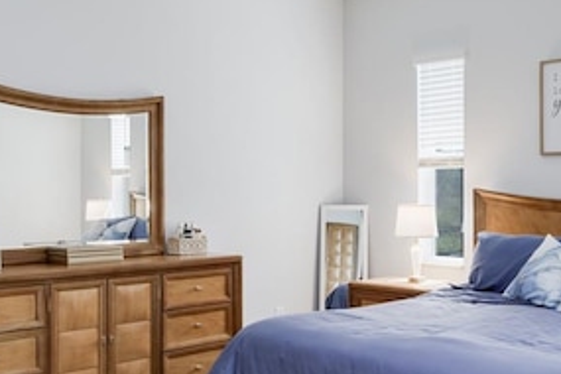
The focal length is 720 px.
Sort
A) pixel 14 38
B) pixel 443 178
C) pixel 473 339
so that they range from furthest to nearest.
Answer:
1. pixel 443 178
2. pixel 14 38
3. pixel 473 339

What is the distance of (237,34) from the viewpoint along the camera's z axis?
5.13m

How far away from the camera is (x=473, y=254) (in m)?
4.31

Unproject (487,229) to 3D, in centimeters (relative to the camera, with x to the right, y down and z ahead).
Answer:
(134, 28, 451)

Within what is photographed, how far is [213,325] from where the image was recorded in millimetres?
4438

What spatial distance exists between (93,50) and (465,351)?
9.89ft

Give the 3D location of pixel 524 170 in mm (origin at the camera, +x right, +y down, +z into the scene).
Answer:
(1564, -111, 4415)

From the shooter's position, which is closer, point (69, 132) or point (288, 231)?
point (69, 132)

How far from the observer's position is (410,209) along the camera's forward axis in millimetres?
4681

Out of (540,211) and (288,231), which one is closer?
(540,211)

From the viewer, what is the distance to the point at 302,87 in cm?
551

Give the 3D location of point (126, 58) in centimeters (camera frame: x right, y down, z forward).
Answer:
(-90, -78, 462)

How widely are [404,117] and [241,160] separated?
1.23 meters

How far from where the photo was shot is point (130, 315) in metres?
4.11

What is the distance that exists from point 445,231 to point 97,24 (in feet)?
8.56

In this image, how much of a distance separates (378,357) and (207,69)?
2.97 meters

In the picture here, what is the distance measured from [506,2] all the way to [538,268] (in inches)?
77.9

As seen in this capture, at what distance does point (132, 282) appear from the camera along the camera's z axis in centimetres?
411

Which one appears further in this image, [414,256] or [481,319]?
[414,256]

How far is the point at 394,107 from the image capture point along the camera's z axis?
17.6 feet

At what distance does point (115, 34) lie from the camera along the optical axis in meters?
4.57

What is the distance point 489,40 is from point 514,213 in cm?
120

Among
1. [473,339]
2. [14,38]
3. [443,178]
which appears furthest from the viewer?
[443,178]
